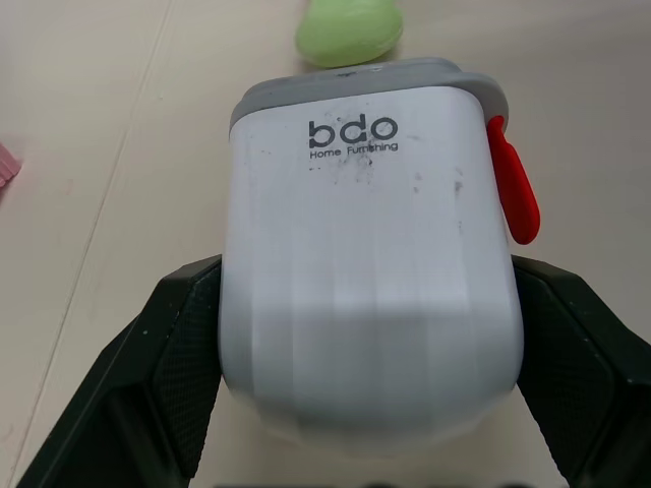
From where the picture was taken, the surface at (514, 352) is about 70 mm away.
From where the picture was taken, the surface at (265, 383) is about 71 mm away.
From where the picture was taken, the soap case @ (365, 254) is about 74 mm away.
From where the picture was taken, the surface at (322, 224) is about 78 mm away.
From where the picture was taken, the surface at (95, 198) is about 188 mm away.
From where the picture was taken, the surface at (271, 84) is about 100 mm away.
The direct distance between the soap case @ (365, 254) and the surface at (22, 197) works out to 214 mm.
The straight-line distance between the surface at (265, 383) and the surface at (322, 224) is 31 mm.
